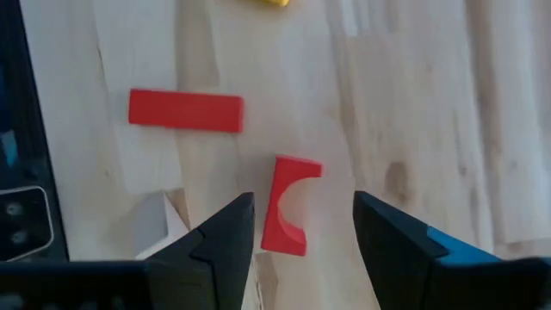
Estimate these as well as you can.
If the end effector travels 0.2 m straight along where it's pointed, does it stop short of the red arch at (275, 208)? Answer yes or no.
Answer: no
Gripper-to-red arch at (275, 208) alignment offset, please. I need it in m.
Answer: 0.015 left / 0.042 down
